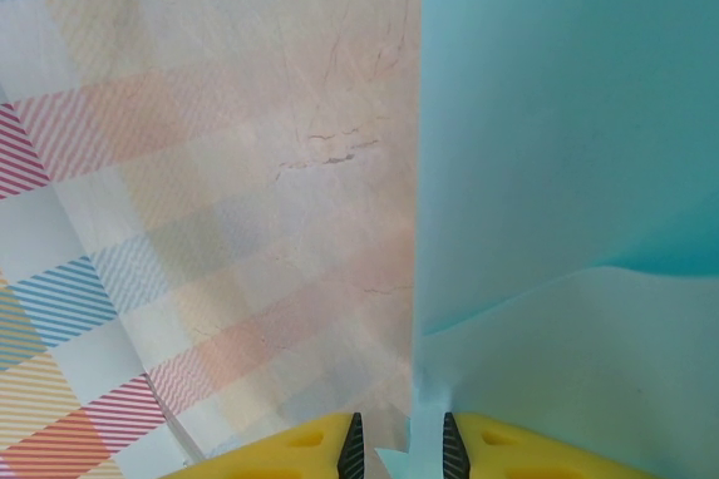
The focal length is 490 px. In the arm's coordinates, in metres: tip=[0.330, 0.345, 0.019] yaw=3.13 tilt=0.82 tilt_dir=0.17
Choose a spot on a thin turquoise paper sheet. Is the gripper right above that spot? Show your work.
Thin turquoise paper sheet: at (609, 252)
Going straight down, the gripper lands at: (437, 408)
Gap right in the image ~ 0.024 m
Gap up in the image ~ 0.049 m
Image right, in the arm's axes = (cos(yaw), sin(yaw)) = (cos(3.13), sin(3.13)) = (-1.000, 0.012)
Image up, in the arm's axes = (-sin(yaw), cos(yaw)) = (-0.012, -1.000)
Move = gap right * image right + gap up * image up = 0.024 * (-1.000, 0.012) + 0.049 * (-0.012, -1.000) = (-0.025, -0.049) m
New position = tip + move = (0.330, 0.345) + (-0.025, -0.049) = (0.305, 0.296) m
Length of the move = sqrt((-0.025)**2 + (-0.049)**2) = 0.055 m
Lined up (within 0.02 m)? 0.055 >= 0.02, so no
